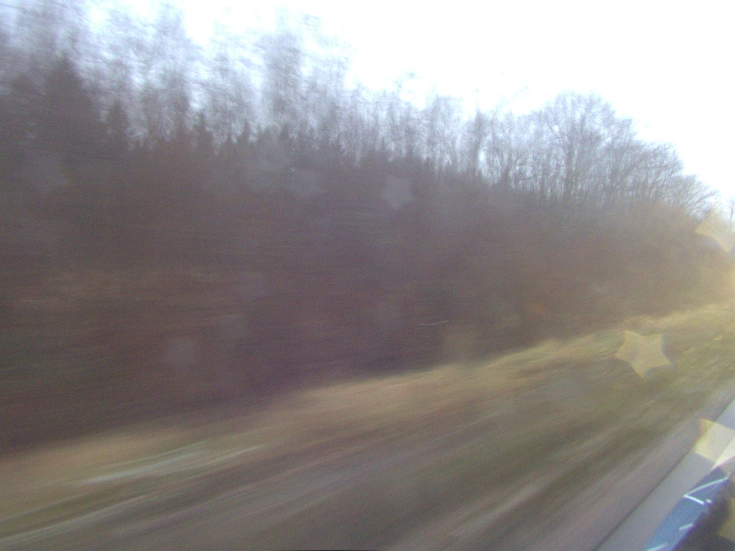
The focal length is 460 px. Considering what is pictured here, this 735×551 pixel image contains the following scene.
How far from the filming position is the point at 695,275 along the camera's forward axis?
2968cm

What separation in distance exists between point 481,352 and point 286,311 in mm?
5898

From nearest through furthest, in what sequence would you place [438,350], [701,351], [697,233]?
[701,351]
[438,350]
[697,233]

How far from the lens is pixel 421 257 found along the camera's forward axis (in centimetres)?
1117

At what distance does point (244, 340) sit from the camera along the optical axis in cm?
758

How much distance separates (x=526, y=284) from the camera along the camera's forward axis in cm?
1256

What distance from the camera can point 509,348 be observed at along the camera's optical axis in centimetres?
1064

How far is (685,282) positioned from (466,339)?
21.2m

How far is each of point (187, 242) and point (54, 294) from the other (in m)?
2.91

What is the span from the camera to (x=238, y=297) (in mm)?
8599

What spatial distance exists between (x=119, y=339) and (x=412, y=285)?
7134 millimetres

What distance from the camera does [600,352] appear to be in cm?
936

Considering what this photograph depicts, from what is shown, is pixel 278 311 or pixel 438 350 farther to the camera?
pixel 438 350

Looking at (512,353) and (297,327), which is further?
(512,353)

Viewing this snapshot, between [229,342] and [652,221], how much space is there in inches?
1241

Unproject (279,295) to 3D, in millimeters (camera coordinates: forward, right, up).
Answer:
(7648, -1498, -316)

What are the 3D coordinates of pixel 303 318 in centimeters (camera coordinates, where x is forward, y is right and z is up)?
(821, -117, -76)

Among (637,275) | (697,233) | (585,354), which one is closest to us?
(585,354)

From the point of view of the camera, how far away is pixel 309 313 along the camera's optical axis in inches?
333

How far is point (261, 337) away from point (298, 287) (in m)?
1.46

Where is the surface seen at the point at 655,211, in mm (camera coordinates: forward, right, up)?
(33964, 20311, 4371)

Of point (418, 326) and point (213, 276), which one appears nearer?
point (213, 276)

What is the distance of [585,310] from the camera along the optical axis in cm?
1549
